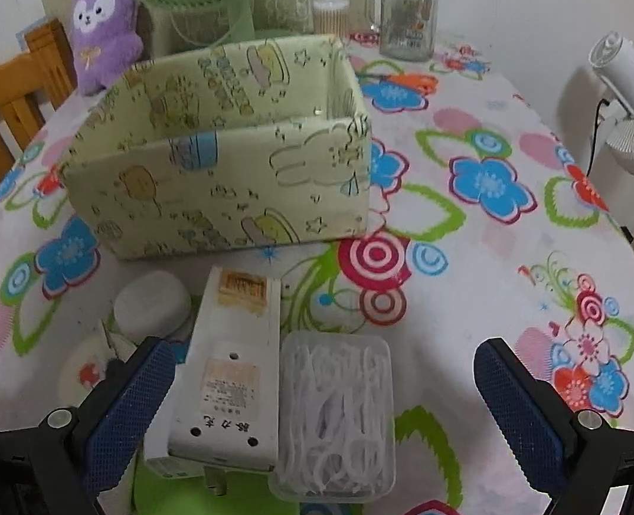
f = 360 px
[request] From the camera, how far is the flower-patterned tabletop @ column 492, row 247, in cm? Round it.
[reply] 24 cm
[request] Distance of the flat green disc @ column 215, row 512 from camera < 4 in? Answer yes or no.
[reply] no
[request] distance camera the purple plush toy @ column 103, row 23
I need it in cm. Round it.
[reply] 39 cm
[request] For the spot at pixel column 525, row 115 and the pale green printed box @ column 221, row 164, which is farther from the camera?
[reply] the spot at pixel column 525, row 115
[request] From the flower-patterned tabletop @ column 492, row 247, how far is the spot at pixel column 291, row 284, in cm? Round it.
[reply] 15 cm
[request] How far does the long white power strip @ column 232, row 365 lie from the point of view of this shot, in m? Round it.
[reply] 0.16 m
